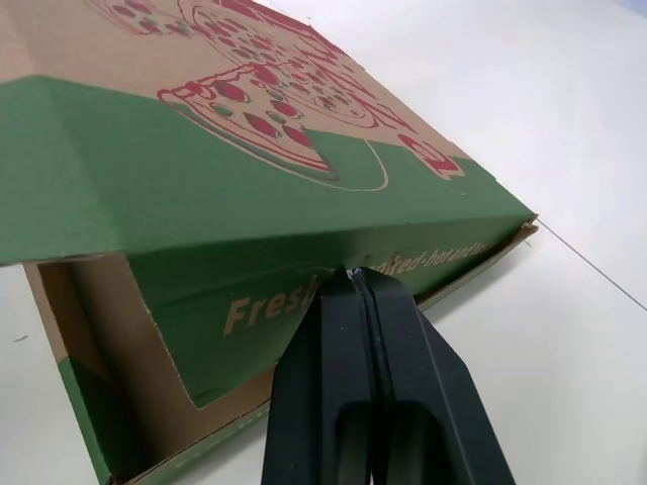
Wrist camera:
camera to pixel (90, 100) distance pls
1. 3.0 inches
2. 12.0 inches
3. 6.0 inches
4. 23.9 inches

1.

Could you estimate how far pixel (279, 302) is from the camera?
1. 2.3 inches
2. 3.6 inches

2.

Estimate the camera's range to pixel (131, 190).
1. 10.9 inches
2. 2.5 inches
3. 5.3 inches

2.

